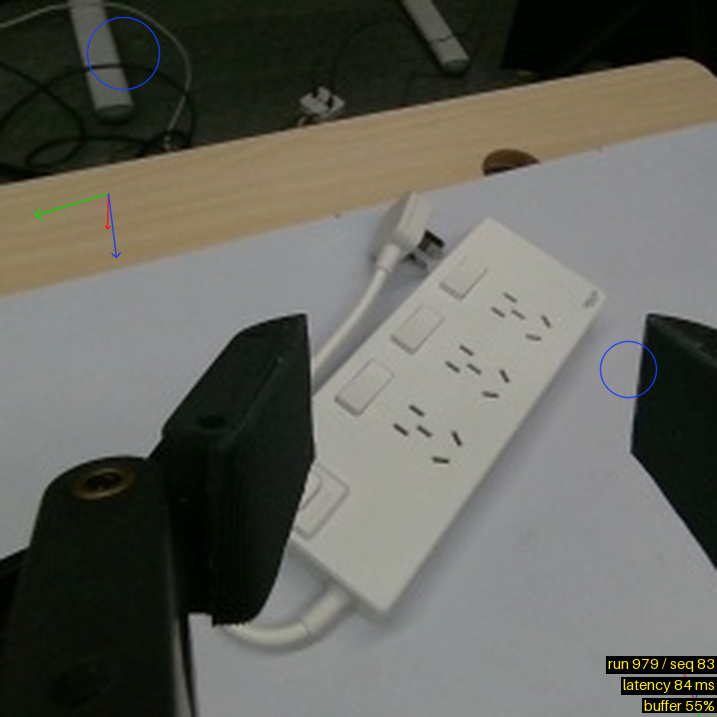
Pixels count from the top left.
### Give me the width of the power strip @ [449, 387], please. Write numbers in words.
Eighty-five millimetres.

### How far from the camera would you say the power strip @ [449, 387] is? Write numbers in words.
Three hundred eighteen millimetres.

